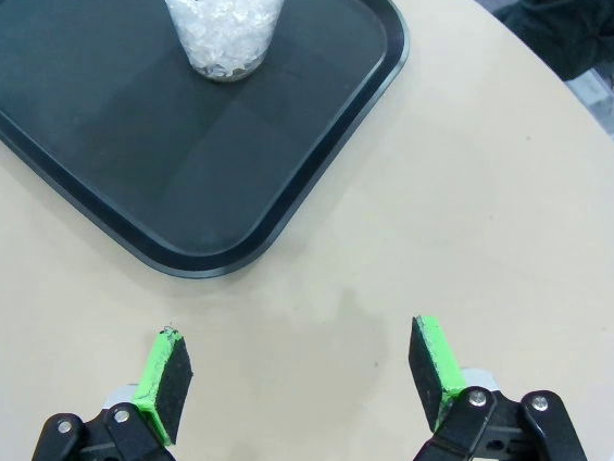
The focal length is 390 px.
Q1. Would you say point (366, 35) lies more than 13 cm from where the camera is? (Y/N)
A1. Y.

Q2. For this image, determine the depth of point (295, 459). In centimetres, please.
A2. Approx. 23.7 cm.

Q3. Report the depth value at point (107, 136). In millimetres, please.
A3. Approx. 235 mm.

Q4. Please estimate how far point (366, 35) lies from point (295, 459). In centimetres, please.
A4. Approx. 31.1 cm.

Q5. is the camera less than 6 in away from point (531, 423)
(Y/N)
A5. Y.

